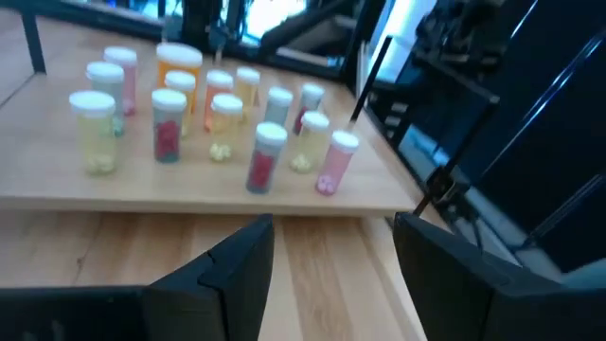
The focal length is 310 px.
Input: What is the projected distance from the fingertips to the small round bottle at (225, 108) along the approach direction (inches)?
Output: approx. 6.5 inches
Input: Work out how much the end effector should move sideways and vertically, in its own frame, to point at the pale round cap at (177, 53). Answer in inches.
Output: left: 5.5 inches, up: 2.5 inches
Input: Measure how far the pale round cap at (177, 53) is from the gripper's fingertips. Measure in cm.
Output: approx. 28.0 centimetres
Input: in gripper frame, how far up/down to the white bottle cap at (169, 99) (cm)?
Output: up: 2.8 centimetres
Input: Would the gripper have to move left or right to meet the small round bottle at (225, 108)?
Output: left
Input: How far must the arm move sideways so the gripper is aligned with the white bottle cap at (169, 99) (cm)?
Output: left: 11.9 centimetres
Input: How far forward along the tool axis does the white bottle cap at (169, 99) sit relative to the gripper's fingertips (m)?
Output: approx. 0.149 metres
